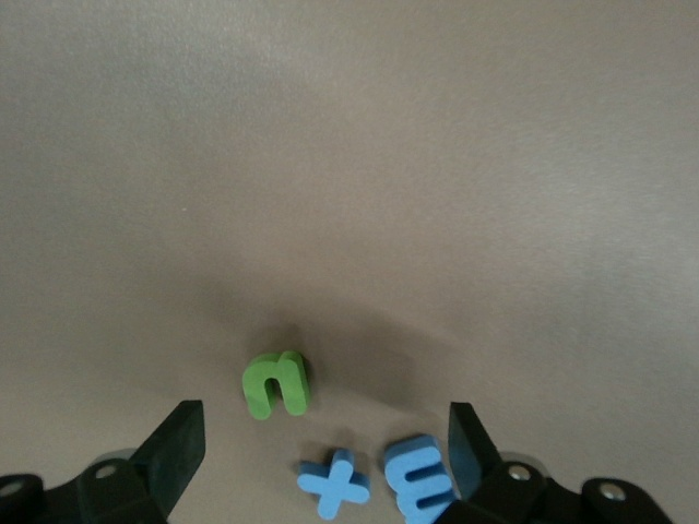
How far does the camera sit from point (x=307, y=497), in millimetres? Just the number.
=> 181
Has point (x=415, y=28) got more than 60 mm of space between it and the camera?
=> yes
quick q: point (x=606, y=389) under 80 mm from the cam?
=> no
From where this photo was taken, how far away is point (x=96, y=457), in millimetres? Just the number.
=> 181
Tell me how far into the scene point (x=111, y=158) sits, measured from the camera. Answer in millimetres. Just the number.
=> 152
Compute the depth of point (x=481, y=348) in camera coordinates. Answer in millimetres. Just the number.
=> 162
